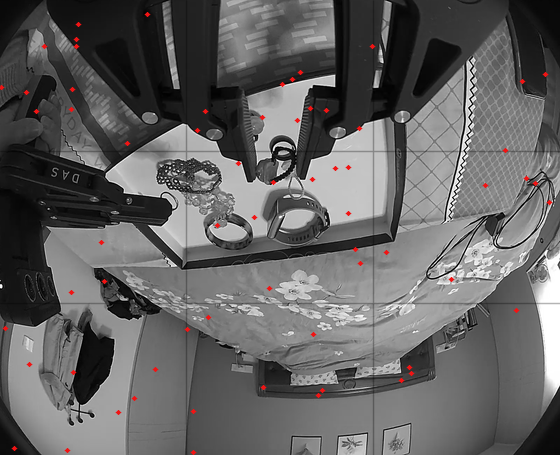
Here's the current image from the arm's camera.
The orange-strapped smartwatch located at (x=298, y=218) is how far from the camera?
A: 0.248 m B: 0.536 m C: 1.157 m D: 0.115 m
A
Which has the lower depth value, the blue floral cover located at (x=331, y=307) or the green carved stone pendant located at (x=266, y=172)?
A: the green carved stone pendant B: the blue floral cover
A
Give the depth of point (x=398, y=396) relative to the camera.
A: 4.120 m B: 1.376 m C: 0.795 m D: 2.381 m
B
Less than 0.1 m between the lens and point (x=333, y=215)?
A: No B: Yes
A
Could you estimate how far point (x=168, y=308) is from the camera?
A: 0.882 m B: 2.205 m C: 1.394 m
A
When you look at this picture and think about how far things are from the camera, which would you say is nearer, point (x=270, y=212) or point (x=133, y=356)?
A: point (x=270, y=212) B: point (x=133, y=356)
A
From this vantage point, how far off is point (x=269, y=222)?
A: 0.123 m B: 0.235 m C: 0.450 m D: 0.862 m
B
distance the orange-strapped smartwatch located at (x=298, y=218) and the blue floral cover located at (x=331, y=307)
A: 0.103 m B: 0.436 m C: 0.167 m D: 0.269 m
B
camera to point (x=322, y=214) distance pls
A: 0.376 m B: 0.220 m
B
